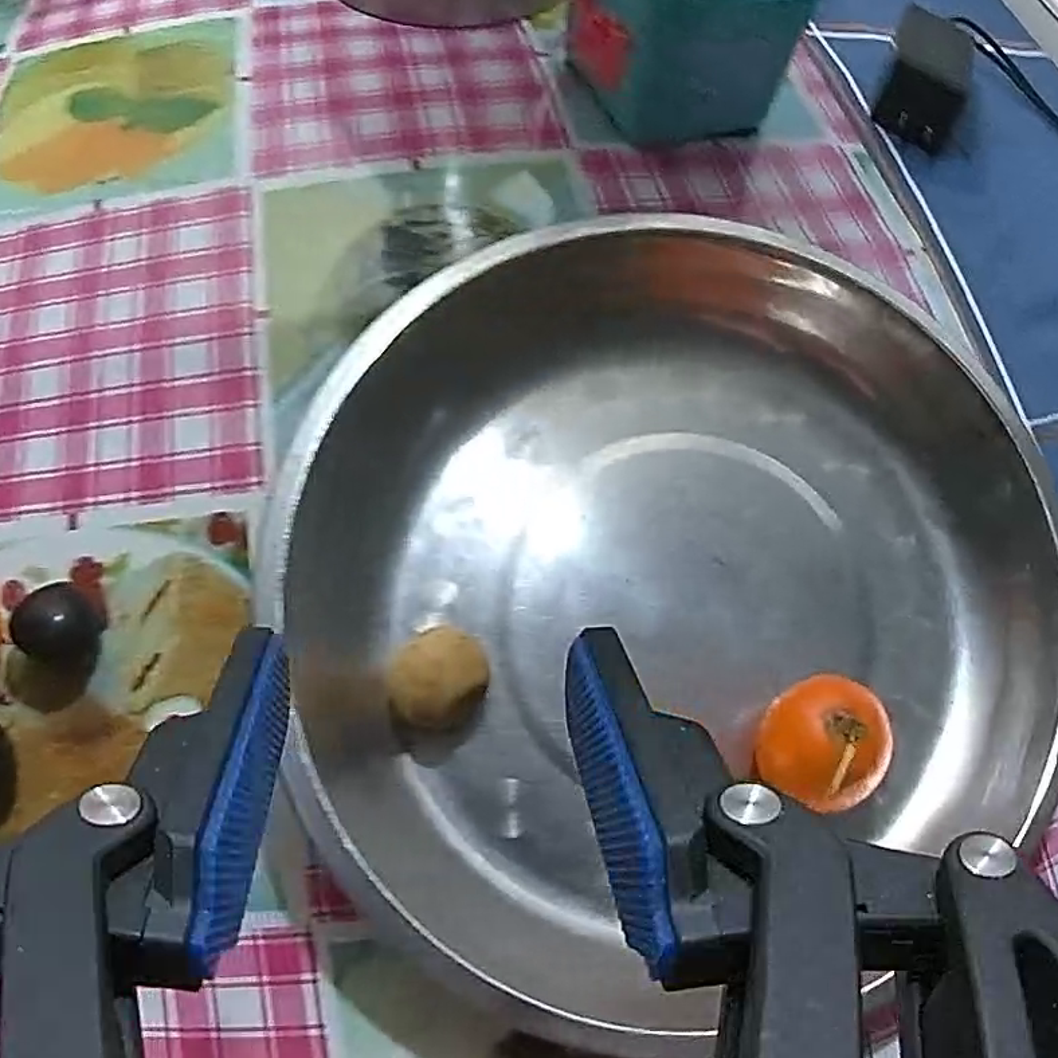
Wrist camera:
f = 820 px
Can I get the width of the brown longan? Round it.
About 3 centimeters
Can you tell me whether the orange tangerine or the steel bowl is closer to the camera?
The orange tangerine
